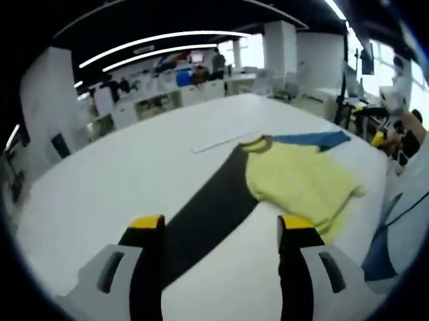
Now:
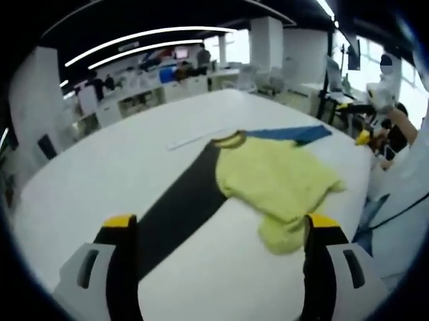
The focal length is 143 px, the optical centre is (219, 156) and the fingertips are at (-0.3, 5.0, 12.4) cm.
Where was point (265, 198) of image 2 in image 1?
[294, 202]
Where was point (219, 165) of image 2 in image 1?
[248, 169]
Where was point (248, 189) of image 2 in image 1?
[278, 193]
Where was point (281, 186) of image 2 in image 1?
[309, 191]
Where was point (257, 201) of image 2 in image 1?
[288, 205]
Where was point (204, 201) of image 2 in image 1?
[236, 205]
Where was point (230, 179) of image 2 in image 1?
[260, 183]
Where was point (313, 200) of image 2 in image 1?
[337, 204]
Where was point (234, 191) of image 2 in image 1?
[266, 195]
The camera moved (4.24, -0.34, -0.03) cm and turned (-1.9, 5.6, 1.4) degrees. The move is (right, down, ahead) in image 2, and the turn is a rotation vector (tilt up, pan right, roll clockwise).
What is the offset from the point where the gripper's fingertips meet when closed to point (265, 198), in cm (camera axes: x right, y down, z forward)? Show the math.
In image 1: (294, 202)
Lens distortion: too large to triangulate
Depth by eye ≈ 28.6 cm
Right of the camera ≈ 9.7 cm
Down from the camera ≈ 8.9 cm
Offset = (right, down, depth) - fingertips = (9.7, 8.9, 28.6) - (-0.3, 5.0, 12.4) = (10.0, 3.9, 16.2) cm
Would closing now pinch that exact spot? no
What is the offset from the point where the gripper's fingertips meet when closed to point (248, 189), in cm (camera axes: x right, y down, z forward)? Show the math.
In image 1: (278, 193)
Lens distortion: too large to triangulate
Depth by eye ≈ 30.6 cm
Right of the camera ≈ 6.3 cm
Down from the camera ≈ 7.3 cm
Offset = (right, down, depth) - fingertips = (6.3, 7.3, 30.6) - (-0.3, 5.0, 12.4) = (6.6, 2.3, 18.2) cm
Would closing now pinch that exact spot? no
